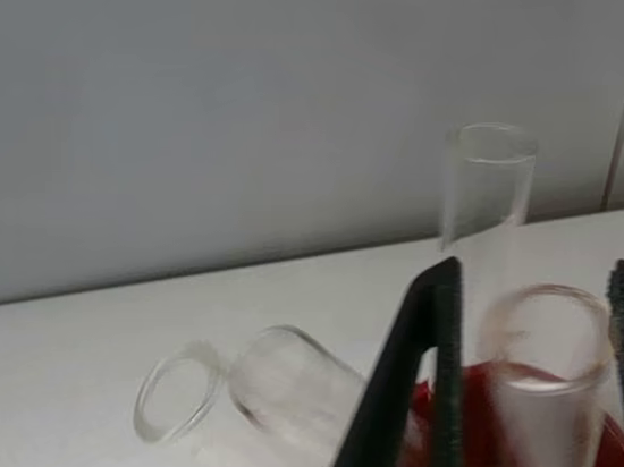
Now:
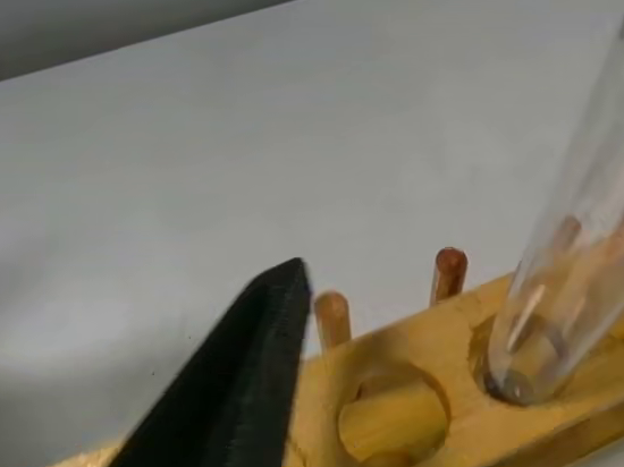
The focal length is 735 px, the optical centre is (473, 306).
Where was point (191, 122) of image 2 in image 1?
out of view
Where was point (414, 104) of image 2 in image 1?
out of view
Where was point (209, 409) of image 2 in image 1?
on the gripper
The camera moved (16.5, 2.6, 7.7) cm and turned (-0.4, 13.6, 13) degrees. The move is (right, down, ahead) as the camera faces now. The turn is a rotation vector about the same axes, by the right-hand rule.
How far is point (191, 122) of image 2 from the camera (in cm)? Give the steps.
Same point in image 1: out of view, so can't triangulate
Depth ≈ 27.2 cm
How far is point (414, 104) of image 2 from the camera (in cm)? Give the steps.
Same point in image 1: out of view, so can't triangulate
Depth ≈ 28.5 cm
